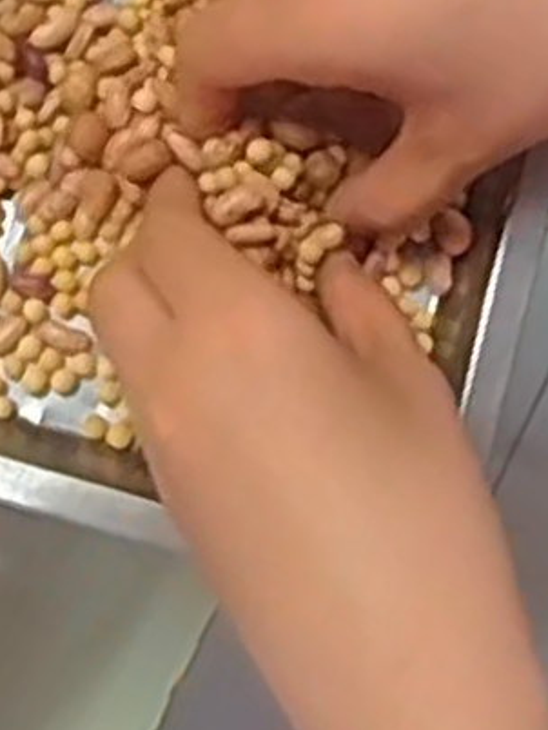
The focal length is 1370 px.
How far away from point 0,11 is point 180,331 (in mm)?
129

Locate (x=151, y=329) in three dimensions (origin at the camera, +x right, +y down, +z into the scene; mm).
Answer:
(-27, -8, 304)

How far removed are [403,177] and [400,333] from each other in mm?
38

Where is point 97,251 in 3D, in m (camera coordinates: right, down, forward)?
(-0.049, -0.031, 0.375)

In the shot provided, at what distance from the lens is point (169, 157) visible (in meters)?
0.36

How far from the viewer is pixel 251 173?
1.142 ft

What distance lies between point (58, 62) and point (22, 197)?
0.04 metres

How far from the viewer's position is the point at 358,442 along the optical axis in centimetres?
29.0

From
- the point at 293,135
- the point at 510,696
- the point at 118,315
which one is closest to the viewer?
the point at 510,696

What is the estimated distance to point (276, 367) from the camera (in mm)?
290

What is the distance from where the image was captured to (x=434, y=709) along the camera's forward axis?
272 mm

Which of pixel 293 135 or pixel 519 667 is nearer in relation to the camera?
pixel 519 667

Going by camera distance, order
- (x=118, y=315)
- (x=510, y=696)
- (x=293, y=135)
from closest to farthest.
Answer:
(x=510, y=696) < (x=118, y=315) < (x=293, y=135)

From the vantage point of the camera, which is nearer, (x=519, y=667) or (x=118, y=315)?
(x=519, y=667)

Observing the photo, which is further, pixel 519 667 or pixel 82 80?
pixel 82 80

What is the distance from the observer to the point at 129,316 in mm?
311

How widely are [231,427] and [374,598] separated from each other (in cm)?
4.4

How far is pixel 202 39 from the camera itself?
1.061 ft

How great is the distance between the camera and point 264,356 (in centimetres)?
29.0

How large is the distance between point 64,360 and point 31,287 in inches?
0.86

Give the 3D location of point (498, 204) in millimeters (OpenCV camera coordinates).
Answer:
(62, -45, 383)

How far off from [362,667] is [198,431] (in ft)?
0.19

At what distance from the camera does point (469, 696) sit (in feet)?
0.90
